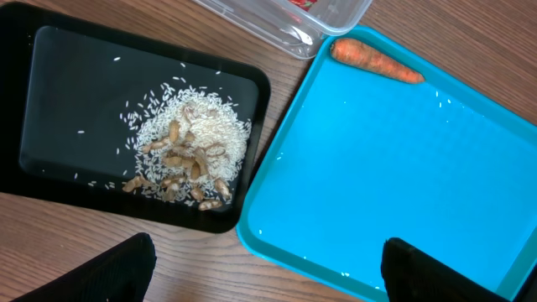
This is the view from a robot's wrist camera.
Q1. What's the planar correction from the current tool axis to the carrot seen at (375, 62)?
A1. 0.119 meters to the right, 0.028 meters up.

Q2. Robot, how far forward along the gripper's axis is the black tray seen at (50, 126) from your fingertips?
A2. 0.214 meters.

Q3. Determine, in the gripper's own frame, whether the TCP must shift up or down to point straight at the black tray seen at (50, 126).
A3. Down.

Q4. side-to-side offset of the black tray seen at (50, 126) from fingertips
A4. 0.246 meters to the left.

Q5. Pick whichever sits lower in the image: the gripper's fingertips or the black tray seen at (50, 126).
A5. The gripper's fingertips.

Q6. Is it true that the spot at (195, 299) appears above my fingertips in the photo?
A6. No.

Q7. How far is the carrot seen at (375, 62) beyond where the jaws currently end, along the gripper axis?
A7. 0.247 meters.

